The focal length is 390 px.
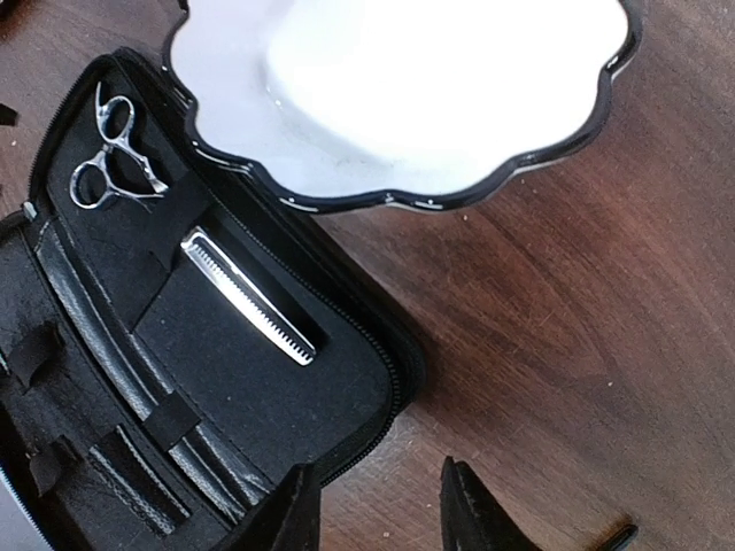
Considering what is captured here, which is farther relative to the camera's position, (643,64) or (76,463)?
(76,463)

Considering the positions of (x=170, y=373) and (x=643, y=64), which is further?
(x=170, y=373)

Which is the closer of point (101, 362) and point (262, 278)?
point (262, 278)

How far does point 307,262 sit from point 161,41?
0.137 meters

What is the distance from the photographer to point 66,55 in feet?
0.533

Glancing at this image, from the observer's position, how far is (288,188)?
9.2 cm

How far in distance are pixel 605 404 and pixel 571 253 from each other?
2.30 inches

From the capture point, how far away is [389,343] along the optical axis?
123 mm

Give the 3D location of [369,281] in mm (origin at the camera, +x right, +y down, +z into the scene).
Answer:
(-1, 3, 135)

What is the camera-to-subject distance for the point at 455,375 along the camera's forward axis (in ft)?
0.430

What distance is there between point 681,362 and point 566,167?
8.7 cm

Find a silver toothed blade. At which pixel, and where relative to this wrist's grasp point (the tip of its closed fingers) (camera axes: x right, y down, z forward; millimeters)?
[247, 296], offset (-46, -46, 40)

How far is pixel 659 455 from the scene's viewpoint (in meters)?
0.116

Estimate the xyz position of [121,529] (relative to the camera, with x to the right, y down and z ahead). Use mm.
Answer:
(-122, 125, 133)

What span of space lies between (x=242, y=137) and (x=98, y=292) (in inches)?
4.44

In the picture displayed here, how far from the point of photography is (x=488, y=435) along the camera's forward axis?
13.0 cm

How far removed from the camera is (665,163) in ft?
0.365

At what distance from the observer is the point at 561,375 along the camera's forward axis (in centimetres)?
12.4
